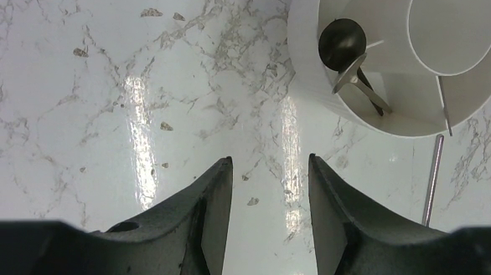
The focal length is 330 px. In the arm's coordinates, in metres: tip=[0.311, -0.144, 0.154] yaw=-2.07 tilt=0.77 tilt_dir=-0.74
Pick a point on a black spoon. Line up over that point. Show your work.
Black spoon: pixel (343, 39)
Where the gripper would land: (234, 123)
Gap right in the picture ≈ 0.053 m
Gap up in the picture ≈ 0.061 m
Picture right, in the arm's axes = (cos(yaw), sin(yaw)) = (cos(-2.07), sin(-2.07)) = (-0.479, -0.878)
Picture up, in the arm's axes = (-sin(yaw), cos(yaw)) = (0.878, -0.479)
Move = gap right × picture right + gap up × picture up = 0.053 × (-0.479, -0.878) + 0.061 × (0.878, -0.479) = (0.028, -0.076) m
New position = tip + move = (0.311, -0.144) + (0.028, -0.076) = (0.339, -0.220) m
Length of the move = √(0.028² + (-0.076)²) = 0.081 m
Already lined up (within 0.02 m)? 0.081 ≥ 0.02, so no
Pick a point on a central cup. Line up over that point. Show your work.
Central cup: pixel (434, 18)
Where the gripper would land: (234, 123)
Gap right in the picture ≈ 0.137 m
Gap up in the picture ≈ 0.081 m
Picture right, in the arm's axes = (cos(yaw), sin(yaw)) = (cos(-2.07), sin(-2.07)) = (-0.479, -0.878)
Picture up, in the arm's axes = (-sin(yaw), cos(yaw)) = (0.878, -0.479)
Move = gap right × picture right + gap up × picture up = 0.137 × (-0.479, -0.878) + 0.081 × (0.878, -0.479) = (0.005, -0.159) m
New position = tip + move = (0.311, -0.144) + (0.005, -0.159) = (0.316, -0.303) m
Length of the move = √(0.005² + (-0.159)²) = 0.159 m
Already lined up (within 0.02 m)? 0.159 ≥ 0.02, so no
